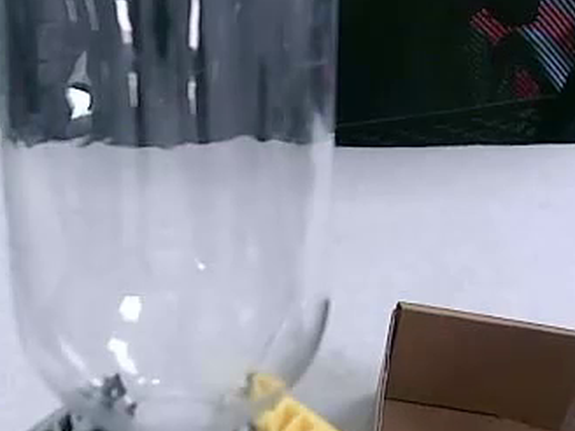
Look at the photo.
distance camera pixel (570, 67)
Give it in centimeters. Reply in plain English. Pixel (570, 67) sits about 74.0cm away.
Tell me how far into the scene pixel (504, 25) sits, measured from the camera. Give it in centimeters. Reply in plain English. Close to 68.2cm.
Judging by depth only, is pixel (393, 400) nearer to the viewer than pixel (362, 88)? Write 1 for yes and 0 for no. 1
Between pixel (426, 256) and pixel (395, 84), which is nearer the lens? Reply in plain English. The closer one is pixel (426, 256).
I'd like to know the distance between pixel (570, 67) and pixel (395, 84). Give it in centimeters. Reply in plain English. Around 16.1cm, point to point.
What distance separates pixel (561, 6) from the camera, in centimeters? Reply in plain English. I'd say 67.8cm.
Find the distance between pixel (504, 25) and pixel (393, 400). Give it in centimeters. Reply in plain English. Roughly 42.7cm in a straight line.
